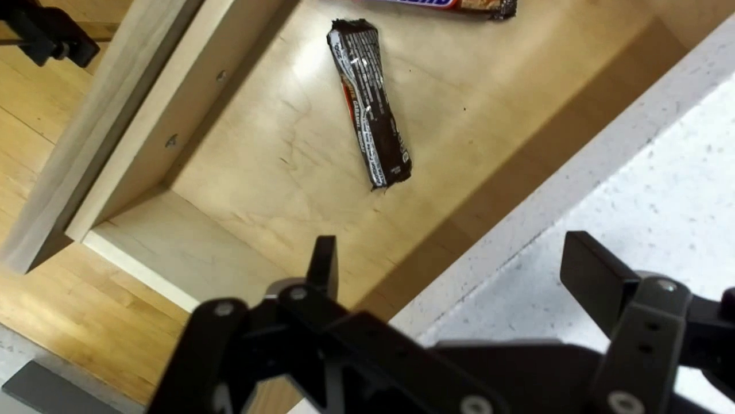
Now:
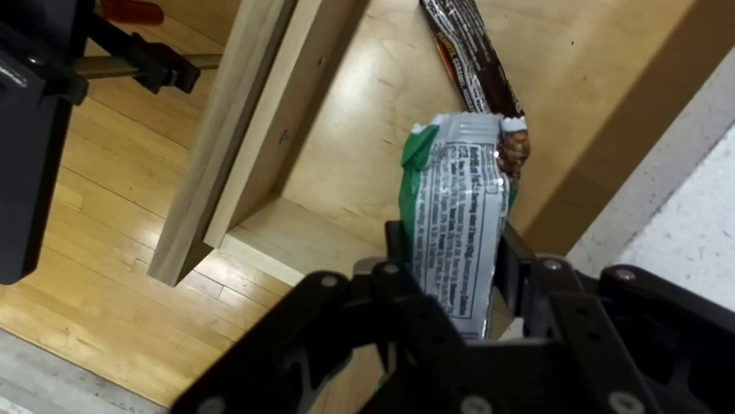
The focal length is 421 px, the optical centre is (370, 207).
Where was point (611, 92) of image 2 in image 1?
[490, 160]
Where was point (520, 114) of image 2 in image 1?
[406, 163]
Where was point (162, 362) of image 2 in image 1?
[51, 305]
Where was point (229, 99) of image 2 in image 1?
[100, 109]
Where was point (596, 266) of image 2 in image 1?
[413, 333]
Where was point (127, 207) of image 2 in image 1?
[33, 137]
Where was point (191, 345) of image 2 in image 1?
[86, 292]
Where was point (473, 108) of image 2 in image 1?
[364, 150]
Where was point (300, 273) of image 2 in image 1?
[165, 281]
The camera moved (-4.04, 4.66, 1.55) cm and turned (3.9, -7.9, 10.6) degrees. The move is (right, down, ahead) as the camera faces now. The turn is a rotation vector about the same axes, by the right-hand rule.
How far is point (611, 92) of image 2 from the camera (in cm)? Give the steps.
In image 1: (490, 160)
Lens distortion: small
With the camera's turn undone = (490, 160) rotated by (-3.9, 7.9, -10.6) degrees = (546, 160)
Parallax in y = 160 - 92 = 68 px
Pixels from centre = 160 - 207 = -47 px
Depth = (focal length * move down - pixels from centre * move ahead) / parallax = (421 * 4.66 - (-47) * 1.55) / 68 = (1961.86 - (-72.85)) / 68 = 2034.71 / 68 = 29.9 cm
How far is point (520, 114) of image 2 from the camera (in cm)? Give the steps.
In image 1: (406, 163)
Lens distortion: small
With the camera's turn undone = (406, 163) rotated by (-3.9, 7.9, -10.6) degrees = (459, 180)
Parallax in y = 180 - 114 = 66 px
Pixels from centre = 180 - 207 = -27 px
Depth = (focal length * move down - pixels from centre * move ahead) / parallax = (421 * 4.66 - (-27) * 1.55) / 66 = (1961.86 - (-41.85)) / 66 = 2003.71 / 66 = 30.4 cm
